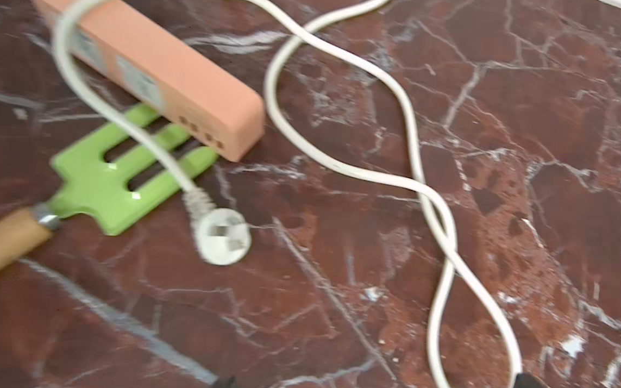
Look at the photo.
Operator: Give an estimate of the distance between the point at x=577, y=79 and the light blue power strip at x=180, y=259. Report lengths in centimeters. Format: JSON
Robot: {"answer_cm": null}
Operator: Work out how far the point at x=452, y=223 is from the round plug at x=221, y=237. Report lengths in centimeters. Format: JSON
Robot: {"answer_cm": 17.7}
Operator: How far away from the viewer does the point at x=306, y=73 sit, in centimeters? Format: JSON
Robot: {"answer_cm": 32.3}
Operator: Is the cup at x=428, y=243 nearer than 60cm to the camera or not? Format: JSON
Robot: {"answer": null}
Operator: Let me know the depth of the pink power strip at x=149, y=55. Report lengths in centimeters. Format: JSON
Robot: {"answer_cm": 26.0}
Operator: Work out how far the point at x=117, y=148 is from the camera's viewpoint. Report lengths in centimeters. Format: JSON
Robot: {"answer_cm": 29.4}
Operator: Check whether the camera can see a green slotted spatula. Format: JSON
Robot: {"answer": true}
